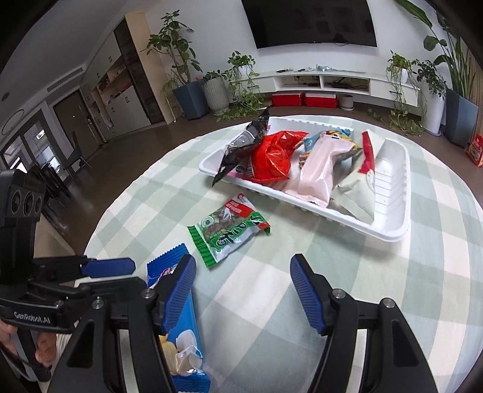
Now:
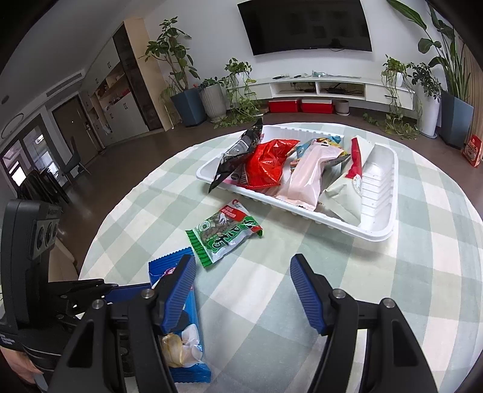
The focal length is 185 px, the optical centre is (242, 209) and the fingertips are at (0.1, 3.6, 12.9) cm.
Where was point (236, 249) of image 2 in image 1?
[242, 247]
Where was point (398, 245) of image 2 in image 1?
[411, 245]
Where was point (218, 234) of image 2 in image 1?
[222, 230]
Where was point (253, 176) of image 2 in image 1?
[259, 168]
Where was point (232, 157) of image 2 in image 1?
[238, 149]
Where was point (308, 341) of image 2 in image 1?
[318, 347]
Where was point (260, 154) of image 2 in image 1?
[267, 146]
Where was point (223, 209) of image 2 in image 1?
[228, 204]
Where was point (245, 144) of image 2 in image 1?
[251, 135]
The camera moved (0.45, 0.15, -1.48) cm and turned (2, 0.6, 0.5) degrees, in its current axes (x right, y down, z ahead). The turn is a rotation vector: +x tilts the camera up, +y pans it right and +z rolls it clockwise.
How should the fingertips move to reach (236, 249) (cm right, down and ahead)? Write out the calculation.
Same point in image 1: (242, 247)
Lens distortion: small
Corrected for the turn = (242, 247) rotated by (-2, -0.6, -0.5) degrees = (240, 254)
Shift in y = 254 - 249 = 5 px, too small to triangulate
Depth by eye ~ 19.9 cm
Right of the camera = (x - centre x) * depth / focal length = (236 - 242) * 19.9 / 185 = -0.6 cm
Down from the camera = (y - centre y) * depth / focal length = (249 - 209) * 19.9 / 185 = 4.3 cm
Offset = (right, down, depth) - fingertips = (-0.6, 4.3, 19.9) - (0.1, 3.6, 12.9) = (-0.7, 0.7, 7.0) cm
Is that point where the fingertips would close? no
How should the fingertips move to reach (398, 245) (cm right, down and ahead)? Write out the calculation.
Same point in image 1: (411, 245)
Lens distortion: too large to triangulate
Depth by eye ~ 14.4 cm
Right of the camera ~ 16.8 cm
Down from the camera ~ 3.8 cm
Offset = (right, down, depth) - fingertips = (16.8, 3.8, 14.4) - (0.1, 3.6, 12.9) = (16.7, 0.2, 1.5) cm
Is that point where the fingertips would close? no
